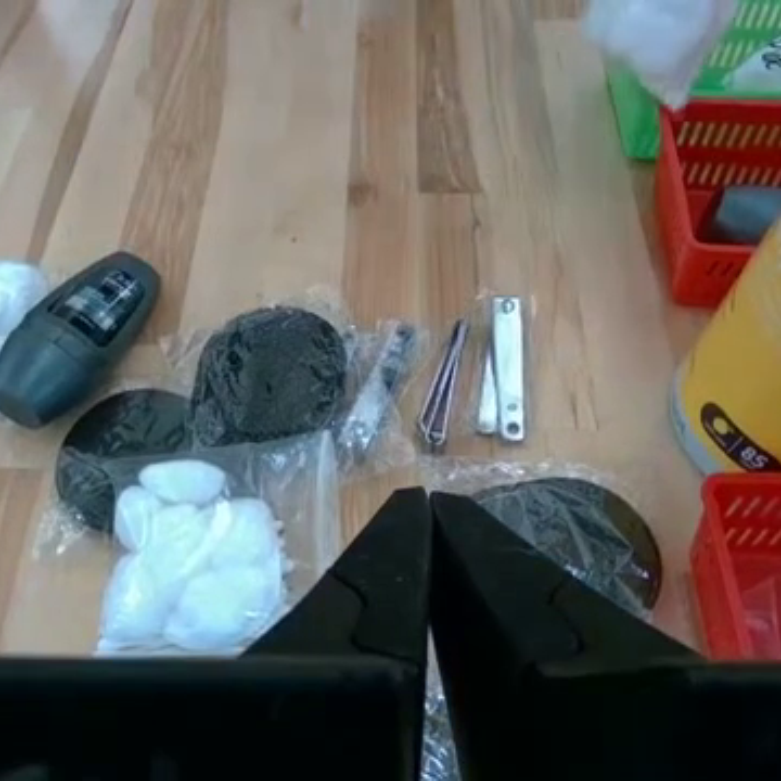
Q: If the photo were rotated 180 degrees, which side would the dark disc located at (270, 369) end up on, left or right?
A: right
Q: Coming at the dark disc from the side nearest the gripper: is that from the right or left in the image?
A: right
